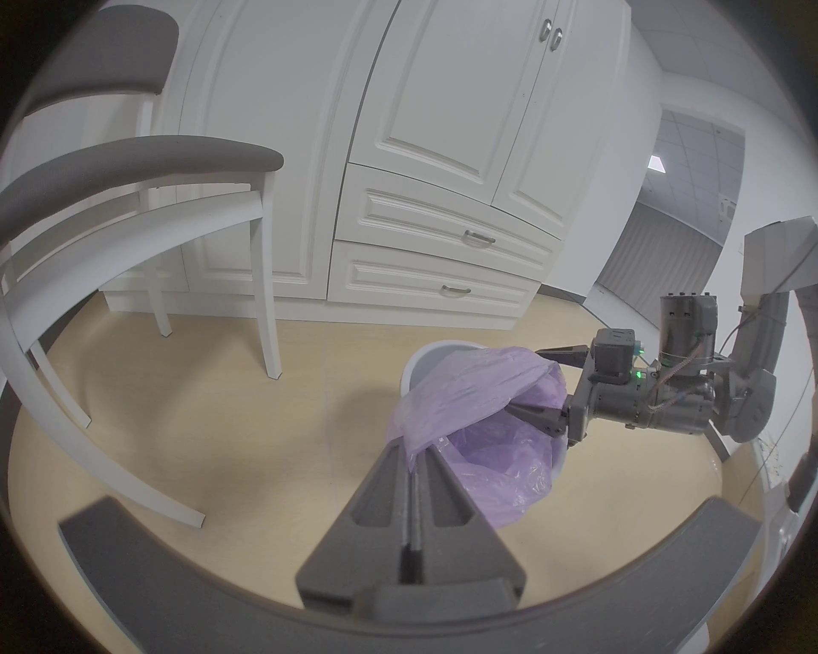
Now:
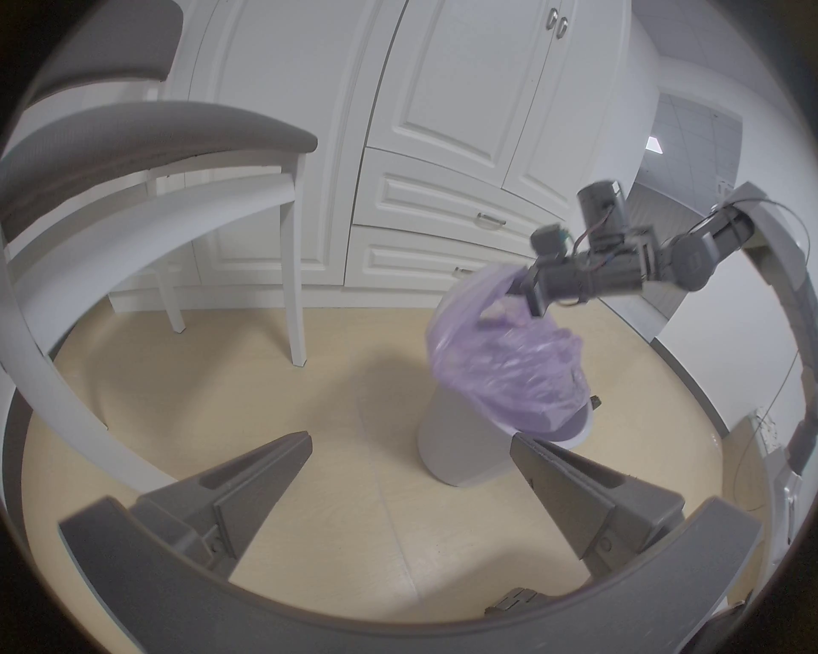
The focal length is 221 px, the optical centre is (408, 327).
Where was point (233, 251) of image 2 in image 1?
[219, 261]
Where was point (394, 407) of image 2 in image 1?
[364, 427]
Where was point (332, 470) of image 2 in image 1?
[293, 486]
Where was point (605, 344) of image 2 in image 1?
hidden
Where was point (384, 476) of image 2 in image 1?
[345, 498]
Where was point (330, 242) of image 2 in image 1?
[312, 256]
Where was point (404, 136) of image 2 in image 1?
[388, 152]
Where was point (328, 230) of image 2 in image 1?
[310, 245]
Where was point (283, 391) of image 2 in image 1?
[255, 403]
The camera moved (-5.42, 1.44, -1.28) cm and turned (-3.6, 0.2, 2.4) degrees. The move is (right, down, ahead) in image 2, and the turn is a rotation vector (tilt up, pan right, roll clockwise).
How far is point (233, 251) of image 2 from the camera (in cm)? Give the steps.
Same point in image 1: (219, 261)
Lens distortion: too large to triangulate
Depth ≈ 43.7 cm
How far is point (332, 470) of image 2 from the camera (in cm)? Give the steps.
Same point in image 1: (293, 486)
Lens distortion: too large to triangulate
Depth ≈ 32.5 cm
